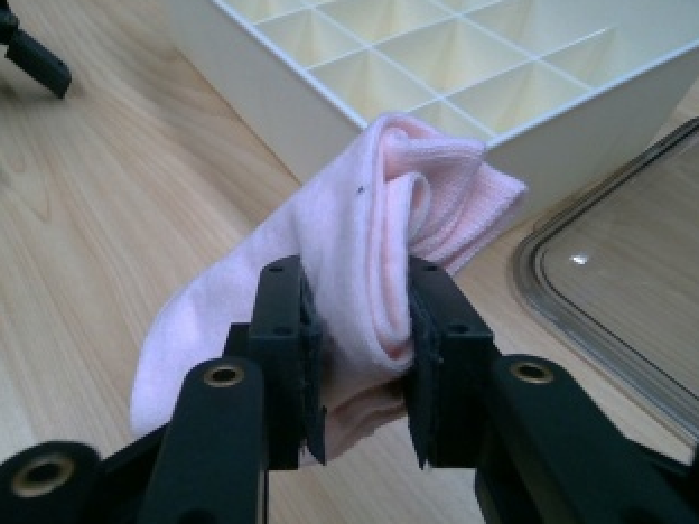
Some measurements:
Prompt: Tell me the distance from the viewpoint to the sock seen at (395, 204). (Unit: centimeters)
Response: 8.9 centimeters

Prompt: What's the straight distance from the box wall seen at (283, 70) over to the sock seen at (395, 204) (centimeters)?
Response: 13.8 centimeters

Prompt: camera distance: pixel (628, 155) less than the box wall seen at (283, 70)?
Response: Nope

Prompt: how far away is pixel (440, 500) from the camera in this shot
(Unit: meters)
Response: 0.169 meters

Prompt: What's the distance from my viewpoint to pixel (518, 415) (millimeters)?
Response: 61 millimeters

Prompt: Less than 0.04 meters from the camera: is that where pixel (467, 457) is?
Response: Nope

